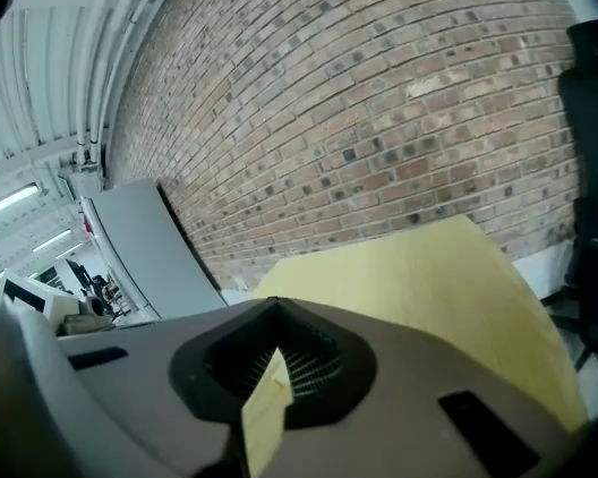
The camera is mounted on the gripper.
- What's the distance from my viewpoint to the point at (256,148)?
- 692 millimetres.
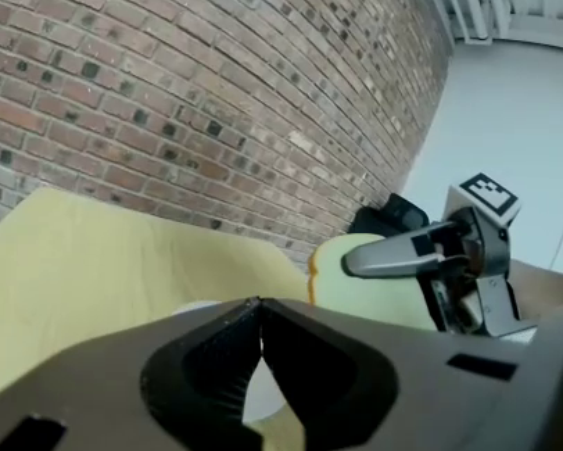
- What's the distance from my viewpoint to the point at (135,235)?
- 333 millimetres.
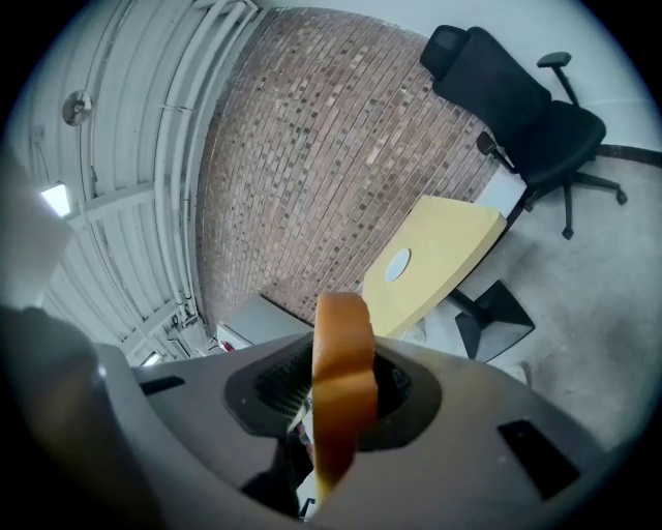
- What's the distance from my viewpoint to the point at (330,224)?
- 1185 millimetres.
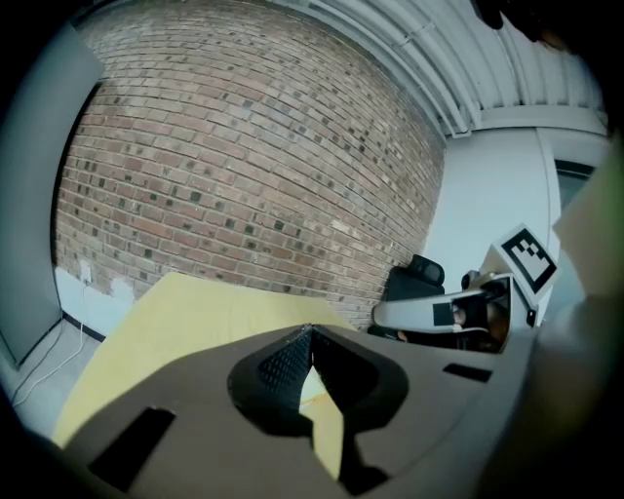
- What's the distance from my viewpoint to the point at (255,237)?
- 655 millimetres.
